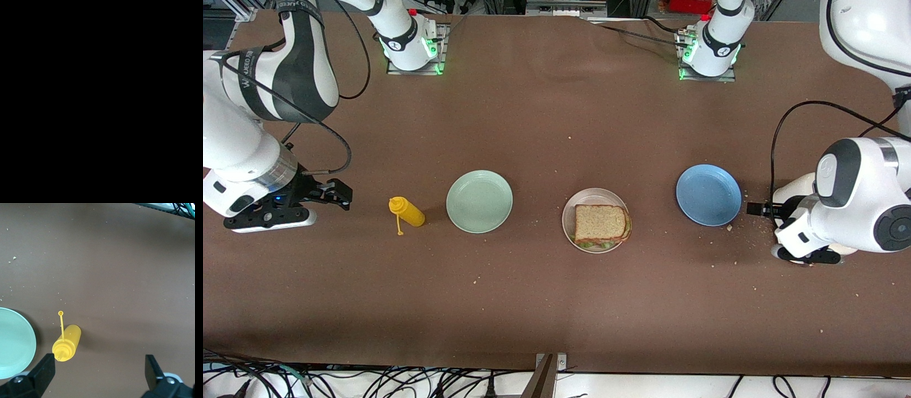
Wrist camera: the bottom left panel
1. How far should the hand move laterally to line up with the mint-green plate at pixel 5,341?
1. right: 11.3 in 2. left: 11.3 in
2
2. Estimate the distance between the camera and the yellow squeeze bottle at pixel 67,343.
1. 5.9 in 2. 12.6 in
2
3. By how much should the gripper move forward to bring its tips level with the mint-green plate at pixel 5,341?
1. 22.9 in 2. 15.6 in 3. 10.6 in 4. 7.2 in
3
4. The yellow squeeze bottle at pixel 67,343 — left of the gripper or not?
1. Yes 2. No
1
